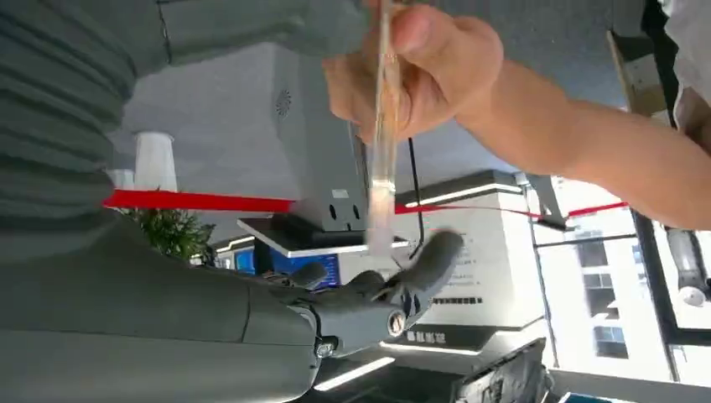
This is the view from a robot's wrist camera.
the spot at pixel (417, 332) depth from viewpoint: 19.2 feet
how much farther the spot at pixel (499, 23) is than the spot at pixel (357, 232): 2.3 feet
